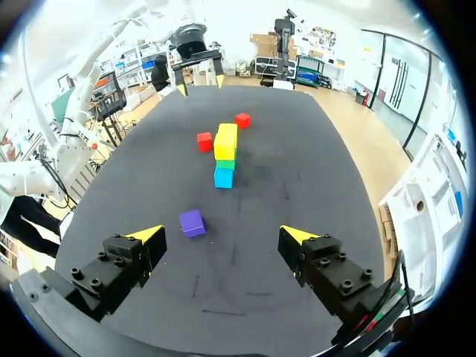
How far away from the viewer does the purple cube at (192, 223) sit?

Looks like 0.209 m.

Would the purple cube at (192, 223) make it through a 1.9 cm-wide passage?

No

